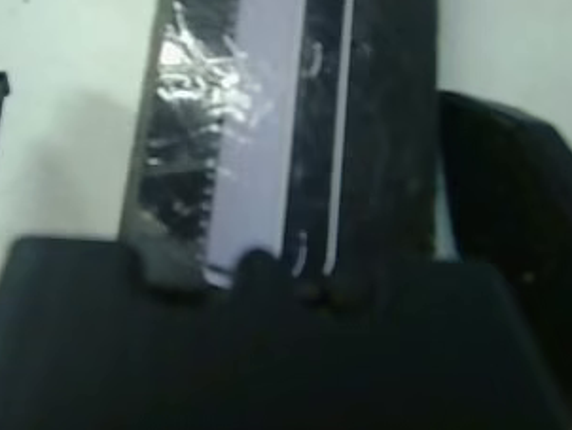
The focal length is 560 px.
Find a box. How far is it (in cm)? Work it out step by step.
Pixel: (288, 133)
Endpoints: (150, 53), (434, 62)
Size in pixels = √((434 − 150)² + (62 − 53)²) = 284 px
Actual size ≈ 5.2 cm
Distance = focal length × actual size ÷ size in pixels = 560 × 5.2 ÷ 284 = 10.3 cm
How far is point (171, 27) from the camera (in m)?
0.106
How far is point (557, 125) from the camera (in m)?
0.125
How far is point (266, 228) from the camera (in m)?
0.091
